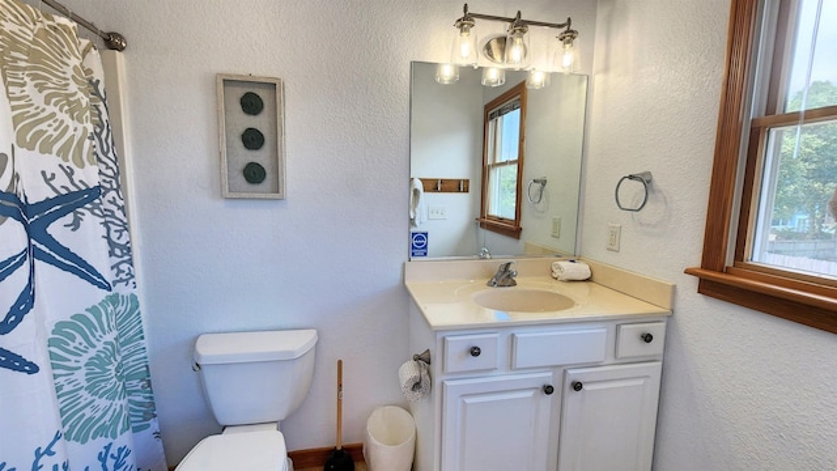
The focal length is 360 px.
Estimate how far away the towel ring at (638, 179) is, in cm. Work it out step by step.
Edge pixels: (633, 173), (633, 212)
True size ≈ 15.2 cm
Apparent size = 212 - 173 = 39 px
Distance from the camera = focal length * true size / apparent size = 360 * 15.2 / 39 = 140.3 cm
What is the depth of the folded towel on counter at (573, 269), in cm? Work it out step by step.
Edge pixels: (550, 271), (591, 271)
True size ≈ 19.1 cm
Apparent size = 591 - 550 = 41 px
Distance from the camera = focal length * true size / apparent size = 360 * 19.1 / 41 = 167.7 cm
